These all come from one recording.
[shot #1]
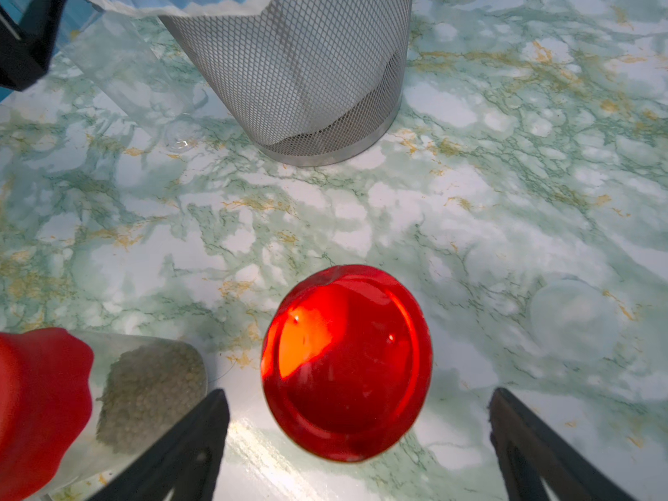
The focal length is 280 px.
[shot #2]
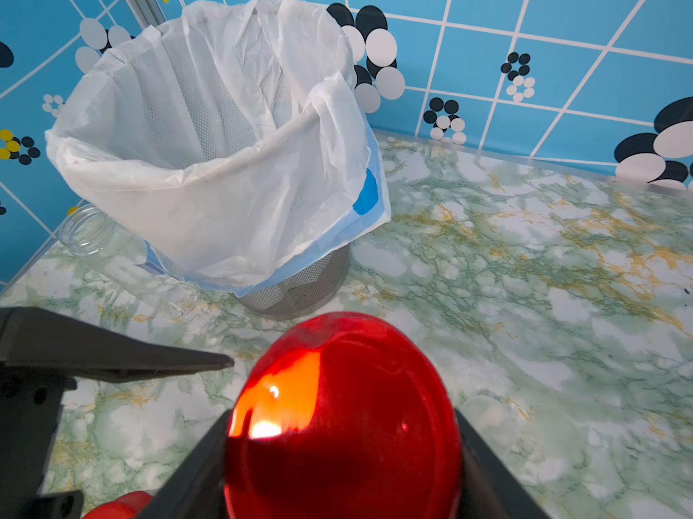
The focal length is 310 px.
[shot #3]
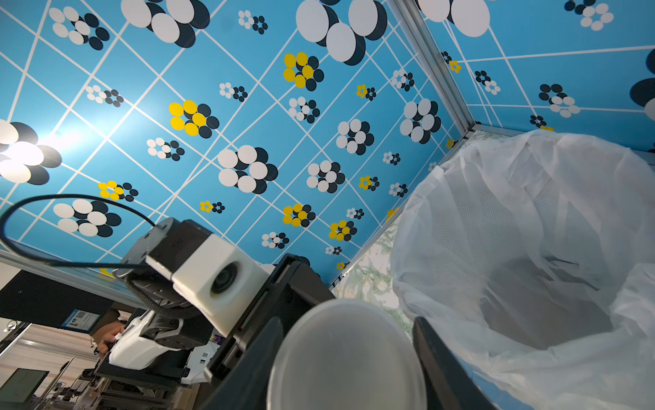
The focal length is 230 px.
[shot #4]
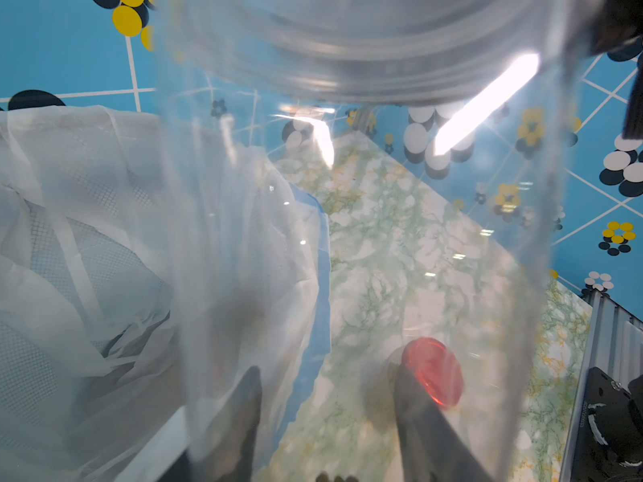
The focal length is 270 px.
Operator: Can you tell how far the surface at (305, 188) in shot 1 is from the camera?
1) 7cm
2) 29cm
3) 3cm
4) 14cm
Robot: 2)
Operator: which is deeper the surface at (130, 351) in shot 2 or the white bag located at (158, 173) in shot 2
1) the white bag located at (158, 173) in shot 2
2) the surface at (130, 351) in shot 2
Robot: 1)
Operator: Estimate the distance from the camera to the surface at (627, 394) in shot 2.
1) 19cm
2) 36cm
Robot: 2)
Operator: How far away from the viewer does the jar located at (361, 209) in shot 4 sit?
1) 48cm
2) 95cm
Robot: 1)
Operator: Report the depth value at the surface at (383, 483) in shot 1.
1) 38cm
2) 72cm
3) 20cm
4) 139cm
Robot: 3)
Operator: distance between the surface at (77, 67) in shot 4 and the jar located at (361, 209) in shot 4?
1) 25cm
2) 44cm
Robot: 2)
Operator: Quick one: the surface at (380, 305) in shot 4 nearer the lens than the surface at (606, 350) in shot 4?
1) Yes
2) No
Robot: 1)
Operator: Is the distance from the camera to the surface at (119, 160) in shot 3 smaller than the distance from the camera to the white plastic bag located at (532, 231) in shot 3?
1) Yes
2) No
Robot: 2)
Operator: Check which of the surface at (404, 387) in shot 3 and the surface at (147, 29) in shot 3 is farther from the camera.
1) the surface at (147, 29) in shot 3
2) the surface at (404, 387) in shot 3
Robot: 1)
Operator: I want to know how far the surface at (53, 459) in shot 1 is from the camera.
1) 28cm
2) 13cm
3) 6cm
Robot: 2)
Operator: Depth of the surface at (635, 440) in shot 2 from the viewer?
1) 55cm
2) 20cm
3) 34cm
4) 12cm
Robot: 3)
